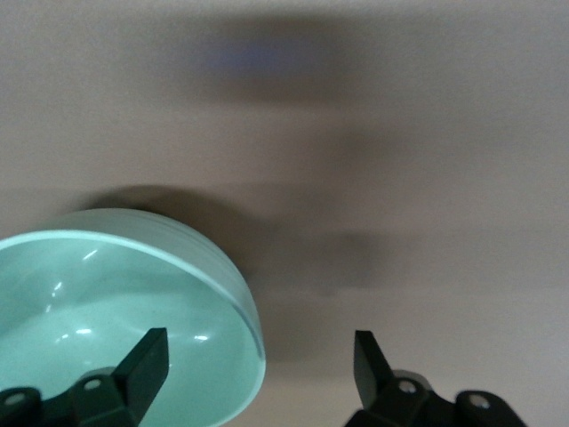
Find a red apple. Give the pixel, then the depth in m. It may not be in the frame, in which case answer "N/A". N/A
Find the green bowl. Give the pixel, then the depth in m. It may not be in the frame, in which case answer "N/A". [116, 303], 0.194m
